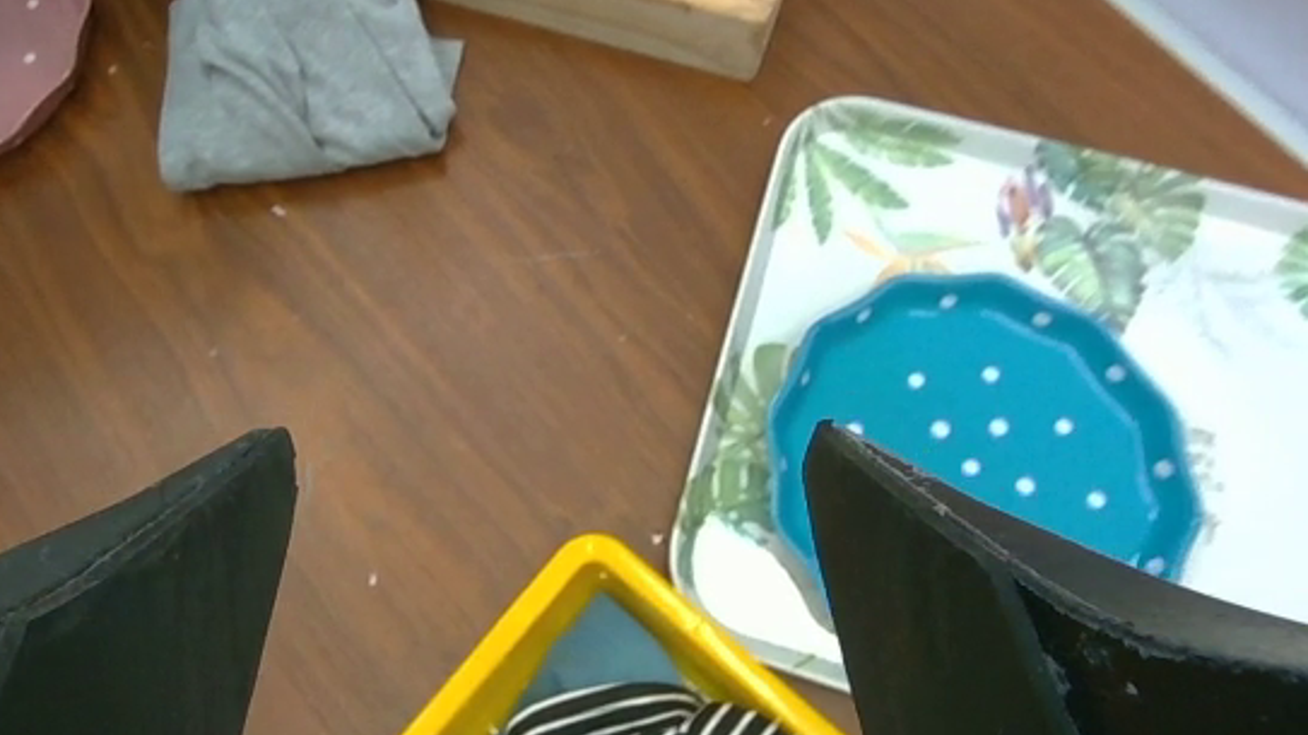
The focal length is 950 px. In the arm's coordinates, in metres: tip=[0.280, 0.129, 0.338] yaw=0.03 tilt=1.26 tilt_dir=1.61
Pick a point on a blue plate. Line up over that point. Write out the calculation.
Blue plate: pixel (988, 384)
Where the gripper would land: (578, 621)
Error right in the picture ≈ 0.204 m
Error up in the picture ≈ 0.111 m
Picture right, in the arm's axes = (cos(yaw), sin(yaw)) = (cos(0.03), sin(0.03)) = (1.000, 0.030)
Picture up, in the arm's axes = (-sin(yaw), cos(yaw)) = (-0.030, 1.000)
Move = error right × picture right + error up × picture up = 0.204 × (1.000, 0.030) + 0.111 × (-0.030, 1.000) = (0.201, 0.117) m
Goal = tip + move = (0.280, 0.129) + (0.201, 0.117) = (0.481, 0.246) m
Distance to move = √(0.201² + 0.117²) = 0.233 m
Lined up before the move (within 0.02 m)? 0.233 ≥ 0.02, so no
